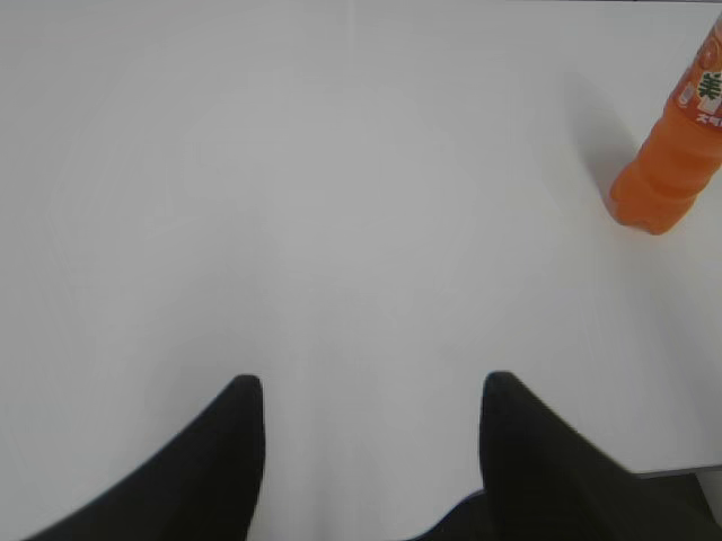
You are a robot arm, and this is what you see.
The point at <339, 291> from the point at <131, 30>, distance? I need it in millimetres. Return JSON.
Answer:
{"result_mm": 373}
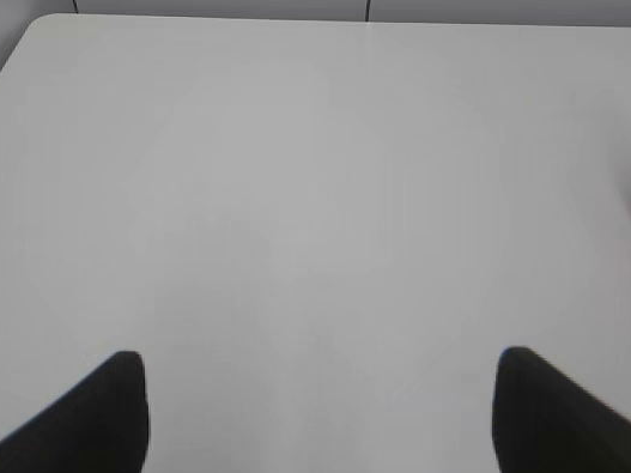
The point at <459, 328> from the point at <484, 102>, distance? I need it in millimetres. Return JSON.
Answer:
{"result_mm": 259}
